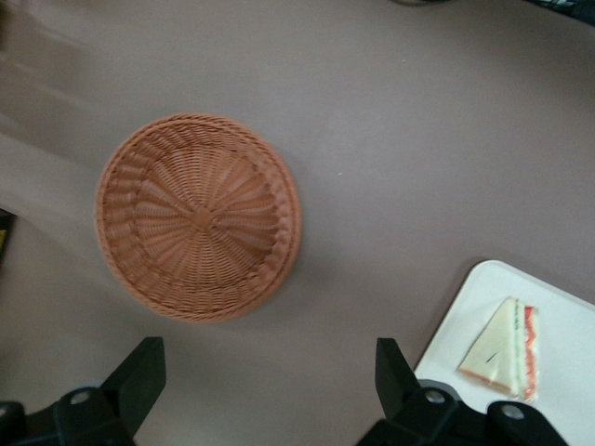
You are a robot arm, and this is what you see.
distance from camera to the round reddish-brown wicker basket seen at (197, 216)	21.4 in.
point-to-point distance the round reddish-brown wicker basket seen at (197, 216)–the cream tray seen at (567, 307)	22.7 in.
depth of the spot at pixel (528, 20)	19.6 in.
the sandwich seen at (502, 348) camera range	21.5 in.
the cream tray seen at (567, 307) depth	21.4 in.
camera depth of the spot at pixel (355, 391)	22.8 in.
